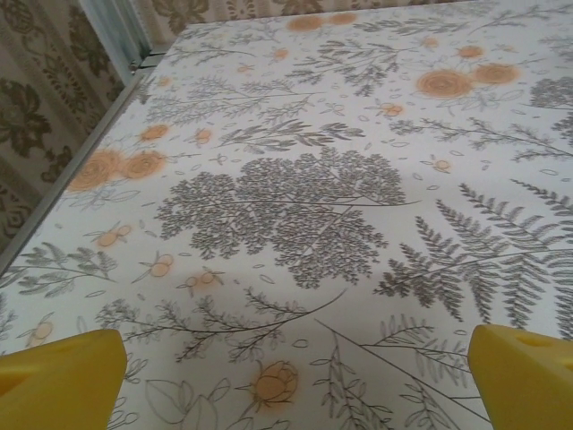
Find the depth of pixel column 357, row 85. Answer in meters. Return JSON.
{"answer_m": 0.289}

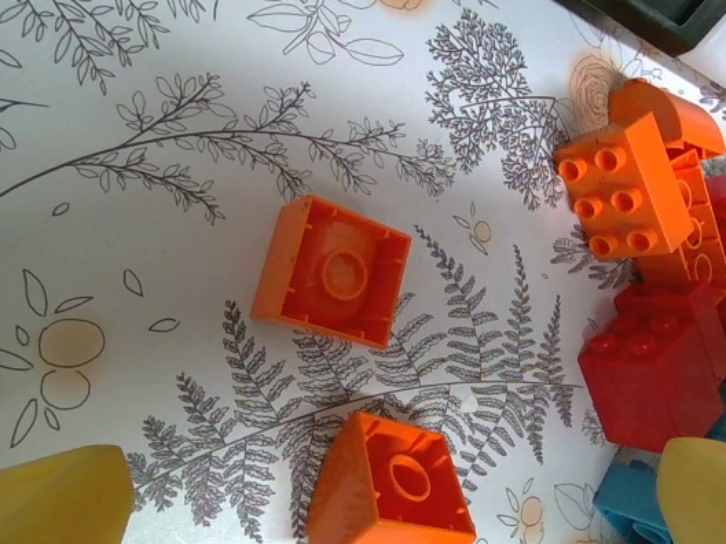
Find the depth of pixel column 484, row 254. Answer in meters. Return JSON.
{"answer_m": 0.182}

